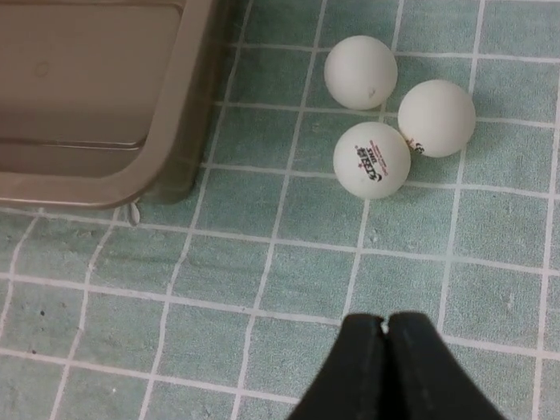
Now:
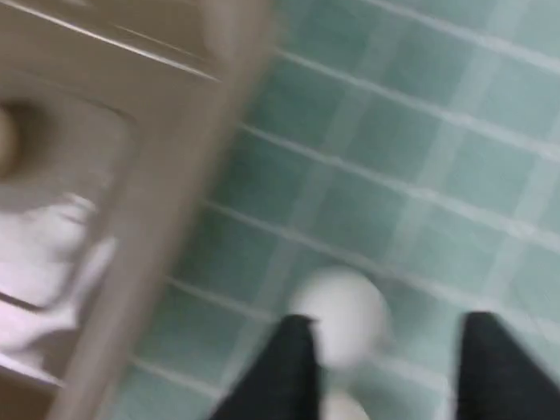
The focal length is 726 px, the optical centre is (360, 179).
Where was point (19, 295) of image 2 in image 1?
[113, 141]
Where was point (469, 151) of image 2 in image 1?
out of view
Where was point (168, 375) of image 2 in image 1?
[233, 166]
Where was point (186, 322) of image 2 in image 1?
[241, 126]
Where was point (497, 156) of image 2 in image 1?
out of view
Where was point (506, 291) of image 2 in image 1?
[478, 35]
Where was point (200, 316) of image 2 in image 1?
[251, 119]
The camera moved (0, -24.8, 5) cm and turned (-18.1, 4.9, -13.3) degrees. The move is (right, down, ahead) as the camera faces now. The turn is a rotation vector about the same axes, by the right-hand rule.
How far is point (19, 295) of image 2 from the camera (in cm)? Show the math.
In image 1: (113, 141)
Lens distortion: small
With the camera's turn undone = (113, 141) rotated by (18.1, -4.9, 13.3) degrees = (63, -178)
Disparity in y = -178 - 295 = -473 px
Pixels from centre = -178 - 179 = -357 px
Depth = (focal length · move down - pixels from centre · move ahead) / disparity = (726 · (-24.8) - (-357) · 5) / (-473) = (-18004.8 - (-1785)) / (-473) = -16219.8 / (-473) = 34.3 cm
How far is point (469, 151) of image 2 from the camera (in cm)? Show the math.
In image 1: out of view, so can't triangulate
Estimated depth ≈ 34.0 cm
